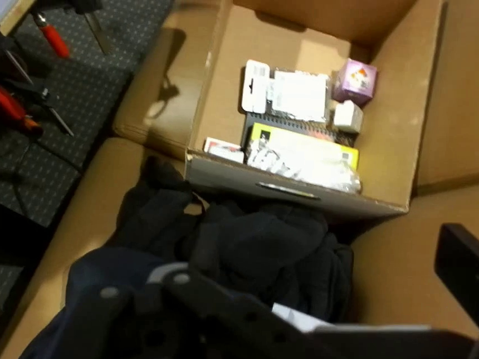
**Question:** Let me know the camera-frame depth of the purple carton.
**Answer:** 30.4 in.

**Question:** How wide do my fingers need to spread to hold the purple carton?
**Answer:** 2.9 in.

